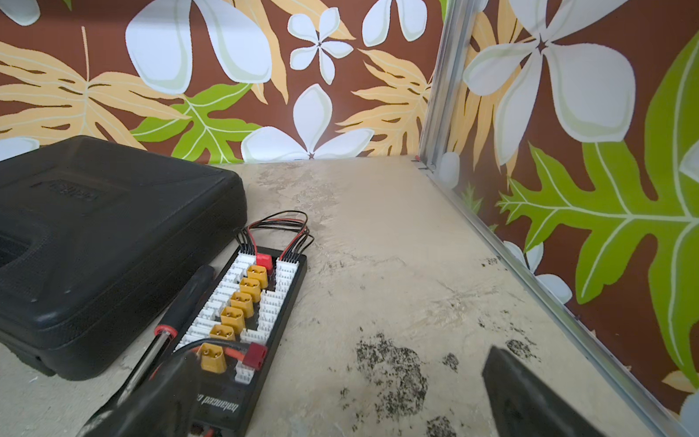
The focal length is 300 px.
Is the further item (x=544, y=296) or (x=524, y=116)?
(x=524, y=116)

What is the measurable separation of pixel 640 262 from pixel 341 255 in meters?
0.266

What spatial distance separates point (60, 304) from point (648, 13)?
46.1cm

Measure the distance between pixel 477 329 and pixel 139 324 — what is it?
0.262m

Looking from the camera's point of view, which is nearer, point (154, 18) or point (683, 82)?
point (683, 82)

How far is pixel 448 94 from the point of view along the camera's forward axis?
19.65 inches

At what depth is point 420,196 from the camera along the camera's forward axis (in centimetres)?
41.7

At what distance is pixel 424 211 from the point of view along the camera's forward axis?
0.391 meters

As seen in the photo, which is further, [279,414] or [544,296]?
[544,296]

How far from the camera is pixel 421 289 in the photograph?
0.934 feet

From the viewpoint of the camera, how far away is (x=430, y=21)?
451 mm

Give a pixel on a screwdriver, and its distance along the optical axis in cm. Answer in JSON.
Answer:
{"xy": [181, 317], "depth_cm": 21.8}

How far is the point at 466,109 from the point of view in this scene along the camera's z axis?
19.09 inches

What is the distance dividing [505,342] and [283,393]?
17.6 cm

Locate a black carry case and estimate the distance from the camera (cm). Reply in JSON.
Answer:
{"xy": [71, 248], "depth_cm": 19.6}

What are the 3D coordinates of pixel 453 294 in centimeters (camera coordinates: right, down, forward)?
(9.6, 6.5, 28.3)

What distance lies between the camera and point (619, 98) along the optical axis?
26.9cm

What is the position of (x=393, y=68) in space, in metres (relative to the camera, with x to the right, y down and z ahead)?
(0.071, -0.229, 0.477)

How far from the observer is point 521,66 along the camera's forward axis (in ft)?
1.210
